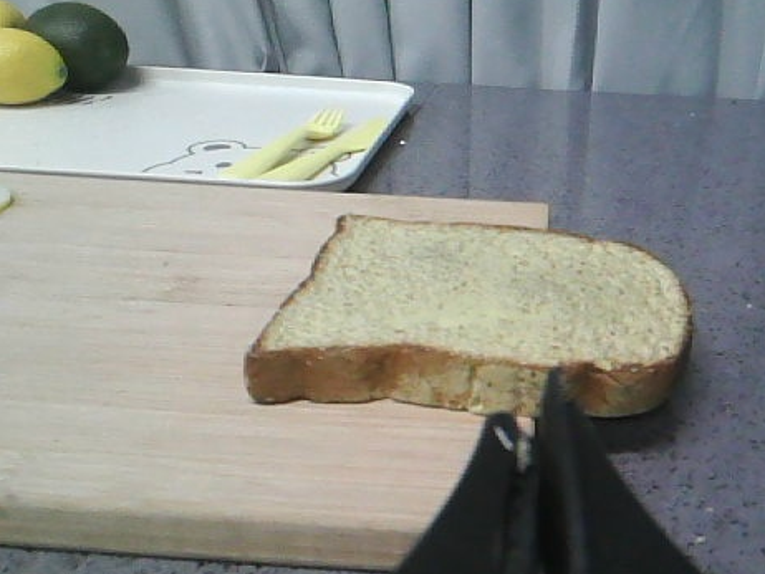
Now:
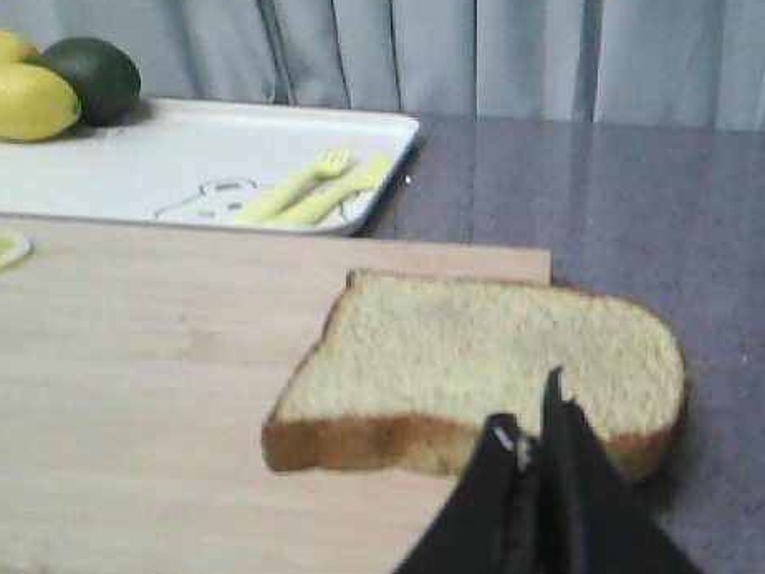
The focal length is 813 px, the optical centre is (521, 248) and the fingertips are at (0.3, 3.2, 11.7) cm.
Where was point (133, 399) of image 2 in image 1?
[111, 336]
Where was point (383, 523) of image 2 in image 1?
[373, 450]
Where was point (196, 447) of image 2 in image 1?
[176, 380]
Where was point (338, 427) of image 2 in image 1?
[326, 358]
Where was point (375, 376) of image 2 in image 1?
[364, 311]
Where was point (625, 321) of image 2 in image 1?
[625, 263]
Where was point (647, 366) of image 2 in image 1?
[649, 304]
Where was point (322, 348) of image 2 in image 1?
[309, 285]
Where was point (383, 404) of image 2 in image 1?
[373, 336]
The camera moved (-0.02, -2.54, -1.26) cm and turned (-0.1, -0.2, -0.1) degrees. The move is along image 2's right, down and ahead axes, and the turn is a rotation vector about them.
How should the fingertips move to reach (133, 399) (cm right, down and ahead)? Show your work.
Match in image 1: (111, 336)
Lens distortion: small
Without the rotation = (111, 336) rotated by (0.1, 0.2, 0.1) degrees = (114, 334)
Disparity in y = 334 - 399 = -65 px
Pixels from centre = 334 - 248 = 86 px
Depth = (focal length * move down - pixels from centre * move ahead) / disparity = (813 * (-2.54) - 86 * (-1.26)) / (-65) = (-2065.02 - (-108.36)) / (-65) = -1956.66 / (-65) = 30.1 cm
Right of the camera ≈ -14.3 cm
Down from the camera ≈ 5.5 cm
From the fingertips = (right, down, depth) - fingertips = (-14.3, 5.5, 30.1) - (0.3, 3.2, 11.7) = (-14.6, 2.3, 18.4) cm
Would closing now pinch that exact spot? no
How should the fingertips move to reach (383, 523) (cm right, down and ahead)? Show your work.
Match in image 1: (373, 450)
Lens distortion: small
Without the rotation = (373, 450) rotated by (0.1, 0.2, 0.1) degrees = (376, 448)
Disparity in y = 448 - 523 = -75 px
Pixels from centre = 448 - 248 = 200 px
Depth = (focal length * move down - pixels from centre * move ahead) / disparity = (813 * (-2.54) - 200 * (-1.26)) / (-75) = (-2065.02 - (-252)) / (-75) = -1813.02 / (-75) = 24.2 cm
Right of the camera = (x - centre x) * depth / focal length = (383 - 521) * 24.2 / 813 = -4.1 cm
Down from the camera = (y - centre y) * depth / focal length = (523 - 248) * 24.2 / 813 = 8.2 cm
From the fingertips = (right, down, depth) - fingertips = (-4.1, 8.2, 24.2) - (0.3, 3.2, 11.7) = (-4.4, 5.0, 12.5) cm
Would closing now pinch that exact spot? no
